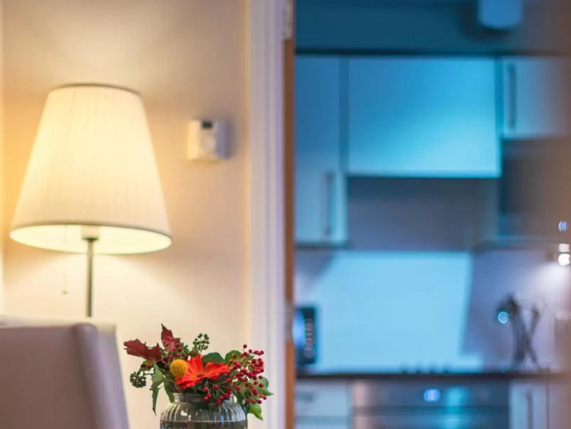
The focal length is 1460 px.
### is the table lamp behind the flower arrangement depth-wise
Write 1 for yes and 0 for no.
1

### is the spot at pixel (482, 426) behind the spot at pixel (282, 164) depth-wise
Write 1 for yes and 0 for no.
1

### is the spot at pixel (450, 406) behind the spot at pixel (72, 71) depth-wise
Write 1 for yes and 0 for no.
1

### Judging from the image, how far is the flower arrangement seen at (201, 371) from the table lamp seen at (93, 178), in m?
0.96 m

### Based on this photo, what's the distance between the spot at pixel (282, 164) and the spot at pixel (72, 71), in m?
0.64 m

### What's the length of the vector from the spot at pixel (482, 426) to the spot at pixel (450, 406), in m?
0.14 m

